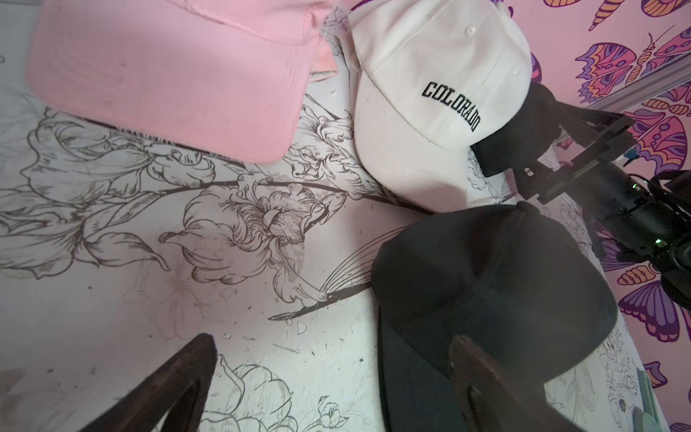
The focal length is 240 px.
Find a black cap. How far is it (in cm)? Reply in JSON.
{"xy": [488, 273], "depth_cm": 14.5}
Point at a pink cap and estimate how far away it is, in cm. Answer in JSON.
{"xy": [193, 72], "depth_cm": 13.6}
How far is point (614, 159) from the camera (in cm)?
29.1
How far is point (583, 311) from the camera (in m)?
0.146
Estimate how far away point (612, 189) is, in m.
0.302
